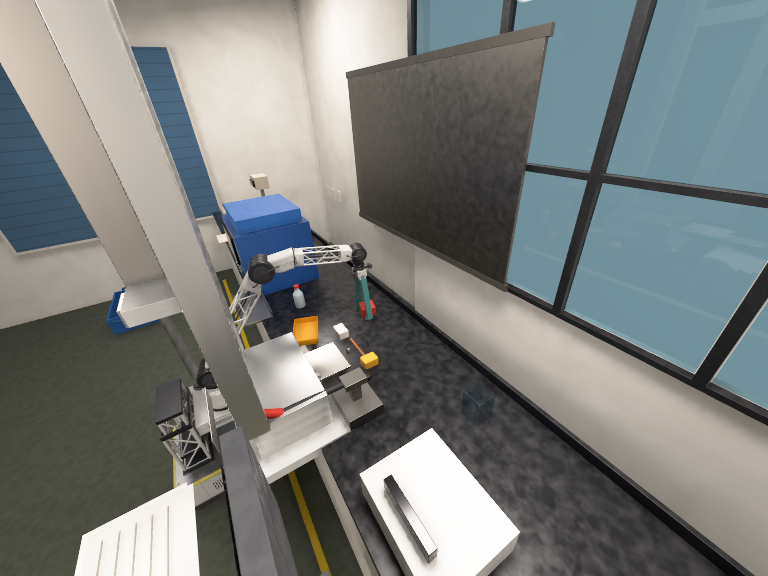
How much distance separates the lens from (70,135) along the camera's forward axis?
0.713 m

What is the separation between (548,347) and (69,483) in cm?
331.7

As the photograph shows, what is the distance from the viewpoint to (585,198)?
5.059 feet

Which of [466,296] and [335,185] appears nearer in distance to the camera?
[466,296]

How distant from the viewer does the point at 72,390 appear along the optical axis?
277.0cm

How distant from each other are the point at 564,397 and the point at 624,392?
41.1 cm

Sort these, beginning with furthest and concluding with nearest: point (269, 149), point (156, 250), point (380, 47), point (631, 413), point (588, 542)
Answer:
point (269, 149) → point (380, 47) → point (631, 413) → point (588, 542) → point (156, 250)

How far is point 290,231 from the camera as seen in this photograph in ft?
7.004

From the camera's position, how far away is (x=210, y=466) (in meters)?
1.819

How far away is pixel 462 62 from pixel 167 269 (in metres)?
1.969

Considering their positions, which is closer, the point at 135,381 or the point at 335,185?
the point at 135,381

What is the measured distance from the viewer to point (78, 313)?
12.709 feet

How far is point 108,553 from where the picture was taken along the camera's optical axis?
947 millimetres

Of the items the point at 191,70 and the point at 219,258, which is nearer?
the point at 191,70

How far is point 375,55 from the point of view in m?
2.799

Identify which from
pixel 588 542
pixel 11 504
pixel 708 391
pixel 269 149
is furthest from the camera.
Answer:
pixel 269 149

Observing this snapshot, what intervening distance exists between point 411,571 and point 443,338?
103.3 cm

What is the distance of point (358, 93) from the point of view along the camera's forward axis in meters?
2.899

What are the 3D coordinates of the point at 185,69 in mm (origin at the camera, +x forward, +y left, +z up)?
(3568, 2289, 2519)

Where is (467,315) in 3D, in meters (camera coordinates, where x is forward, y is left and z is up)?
(2.696, -0.728, -0.240)

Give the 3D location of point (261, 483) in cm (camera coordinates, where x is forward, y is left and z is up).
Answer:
(68.2, 27.0, -43.1)

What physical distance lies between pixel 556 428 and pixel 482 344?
1.462m

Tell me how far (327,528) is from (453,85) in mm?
2755
